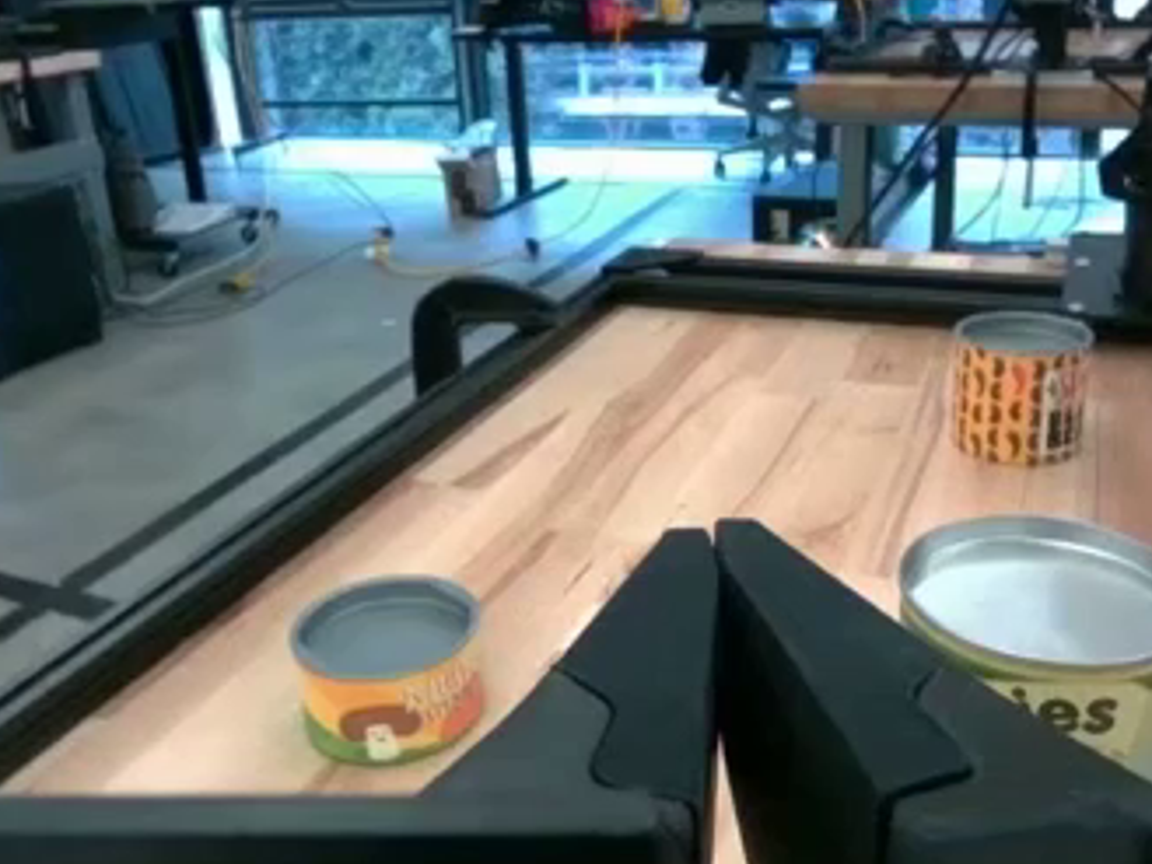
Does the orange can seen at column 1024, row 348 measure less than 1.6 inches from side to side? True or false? false
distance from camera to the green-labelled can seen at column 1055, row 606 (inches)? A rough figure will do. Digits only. 10
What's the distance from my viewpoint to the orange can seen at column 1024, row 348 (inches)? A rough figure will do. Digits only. 21
